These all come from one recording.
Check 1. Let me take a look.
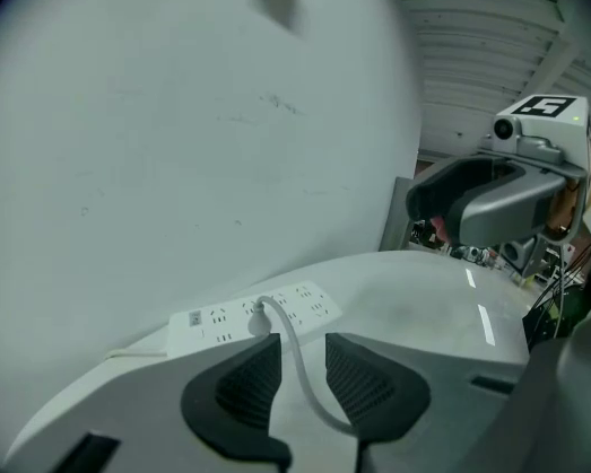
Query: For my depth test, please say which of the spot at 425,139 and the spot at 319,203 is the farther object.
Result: The spot at 425,139
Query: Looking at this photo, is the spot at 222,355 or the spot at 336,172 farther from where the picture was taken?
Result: The spot at 336,172
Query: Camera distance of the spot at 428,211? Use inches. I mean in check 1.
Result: 4.4 in
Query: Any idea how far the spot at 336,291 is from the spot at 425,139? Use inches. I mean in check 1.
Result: 214.9 in
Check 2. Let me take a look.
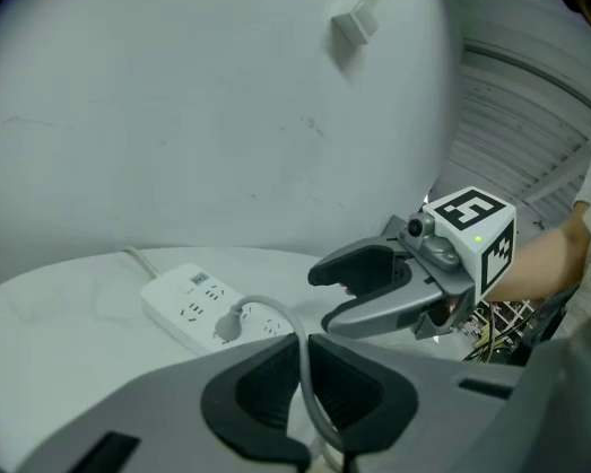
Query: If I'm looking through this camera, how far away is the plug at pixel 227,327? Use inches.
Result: 6.3 in
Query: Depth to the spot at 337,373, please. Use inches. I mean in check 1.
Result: 3.1 in
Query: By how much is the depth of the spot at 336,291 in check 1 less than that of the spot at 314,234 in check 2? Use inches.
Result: 10.7 in
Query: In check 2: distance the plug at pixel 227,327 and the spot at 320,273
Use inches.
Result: 4.5 in
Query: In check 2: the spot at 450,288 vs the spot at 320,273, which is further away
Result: The spot at 320,273
